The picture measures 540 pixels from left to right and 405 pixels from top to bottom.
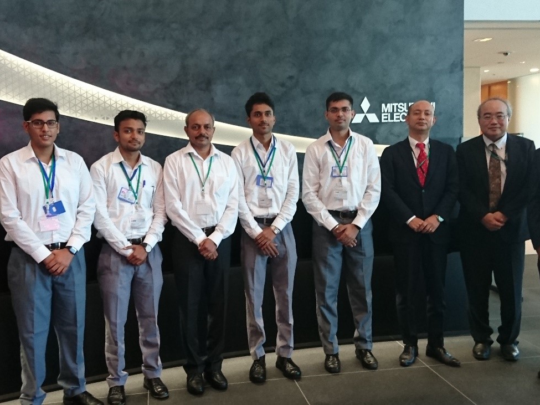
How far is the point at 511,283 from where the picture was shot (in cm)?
384

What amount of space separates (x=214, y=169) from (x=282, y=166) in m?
0.50

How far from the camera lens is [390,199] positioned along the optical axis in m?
3.81

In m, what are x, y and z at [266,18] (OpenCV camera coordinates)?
(-0.03, -1.66, 4.74)

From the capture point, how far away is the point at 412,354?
391cm

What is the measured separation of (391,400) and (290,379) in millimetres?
712

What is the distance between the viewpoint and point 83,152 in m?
4.45

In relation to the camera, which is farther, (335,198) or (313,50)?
(313,50)

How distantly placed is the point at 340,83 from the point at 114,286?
2887 millimetres

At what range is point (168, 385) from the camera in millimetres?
3623

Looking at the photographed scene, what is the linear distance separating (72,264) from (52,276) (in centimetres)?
13

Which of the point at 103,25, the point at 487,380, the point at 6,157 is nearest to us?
the point at 6,157

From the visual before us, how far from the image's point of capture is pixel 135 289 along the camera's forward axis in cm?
341

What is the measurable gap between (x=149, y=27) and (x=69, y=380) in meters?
2.87

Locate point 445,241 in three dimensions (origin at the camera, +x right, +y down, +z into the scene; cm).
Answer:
(128, 29, 384)

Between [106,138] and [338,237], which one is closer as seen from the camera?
[338,237]

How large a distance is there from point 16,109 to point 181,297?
7.11 ft

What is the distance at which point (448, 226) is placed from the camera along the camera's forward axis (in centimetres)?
385

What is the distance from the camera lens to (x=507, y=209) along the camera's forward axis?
12.2ft

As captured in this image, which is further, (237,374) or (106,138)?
(106,138)

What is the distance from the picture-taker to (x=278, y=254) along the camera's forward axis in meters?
3.67

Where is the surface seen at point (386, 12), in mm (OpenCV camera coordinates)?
(1112, -1808, 5011)

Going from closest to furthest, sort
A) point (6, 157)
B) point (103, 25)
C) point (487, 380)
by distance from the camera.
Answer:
point (6, 157) → point (487, 380) → point (103, 25)
